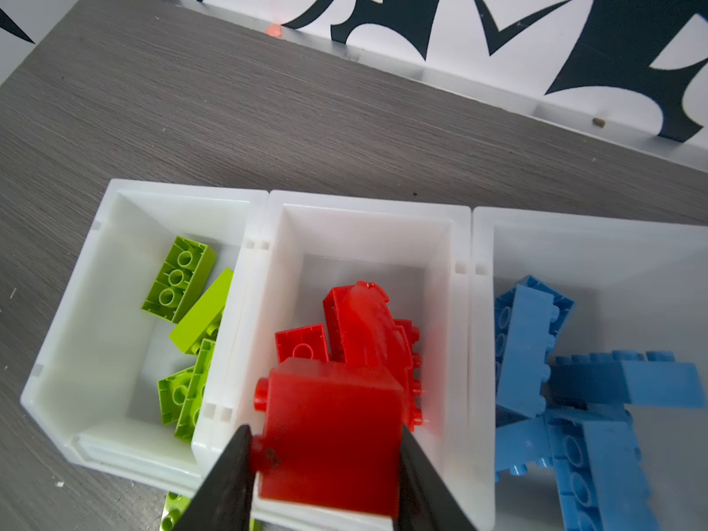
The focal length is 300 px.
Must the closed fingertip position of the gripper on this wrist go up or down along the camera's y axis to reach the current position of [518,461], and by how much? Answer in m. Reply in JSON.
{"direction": "down", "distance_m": 0.049}

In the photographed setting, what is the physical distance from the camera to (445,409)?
14.4 centimetres

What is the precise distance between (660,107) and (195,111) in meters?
0.442

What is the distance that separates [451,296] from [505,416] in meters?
0.080

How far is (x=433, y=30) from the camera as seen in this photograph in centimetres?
31.2

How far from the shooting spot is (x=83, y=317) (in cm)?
17.3

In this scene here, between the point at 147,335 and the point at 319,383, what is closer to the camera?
the point at 319,383

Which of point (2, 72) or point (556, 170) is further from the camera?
point (2, 72)

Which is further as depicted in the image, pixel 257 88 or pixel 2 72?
pixel 2 72

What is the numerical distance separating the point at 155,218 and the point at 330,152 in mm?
165

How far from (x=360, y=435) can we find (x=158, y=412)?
214 millimetres

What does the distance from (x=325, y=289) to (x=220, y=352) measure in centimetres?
10.3

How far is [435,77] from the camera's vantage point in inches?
13.14

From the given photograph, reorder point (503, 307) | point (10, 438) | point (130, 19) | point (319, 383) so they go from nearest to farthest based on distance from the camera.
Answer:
point (319, 383) < point (503, 307) < point (10, 438) < point (130, 19)

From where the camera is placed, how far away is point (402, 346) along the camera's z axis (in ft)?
0.543

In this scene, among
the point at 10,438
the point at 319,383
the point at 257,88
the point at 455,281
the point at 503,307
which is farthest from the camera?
the point at 257,88

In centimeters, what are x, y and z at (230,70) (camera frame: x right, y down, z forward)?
(-14.5, -21.2, 33.3)

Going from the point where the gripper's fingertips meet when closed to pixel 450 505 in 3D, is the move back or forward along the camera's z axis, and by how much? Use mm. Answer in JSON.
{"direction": "back", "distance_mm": 30}

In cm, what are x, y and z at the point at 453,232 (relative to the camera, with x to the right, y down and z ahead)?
(5.3, -1.7, 17.0)

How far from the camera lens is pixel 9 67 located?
0.394 meters

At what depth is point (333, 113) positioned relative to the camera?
30.6 cm

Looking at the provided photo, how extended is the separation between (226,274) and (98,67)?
0.364 meters

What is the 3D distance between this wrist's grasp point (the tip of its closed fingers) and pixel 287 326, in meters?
0.133

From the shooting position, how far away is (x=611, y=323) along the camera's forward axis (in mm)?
217

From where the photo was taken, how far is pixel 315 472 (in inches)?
3.15

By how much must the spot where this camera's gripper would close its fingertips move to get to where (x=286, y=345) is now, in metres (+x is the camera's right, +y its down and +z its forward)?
(-0.032, -0.004, 0.087)

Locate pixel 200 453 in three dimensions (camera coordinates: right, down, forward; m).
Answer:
(-0.078, 0.089, 0.142)
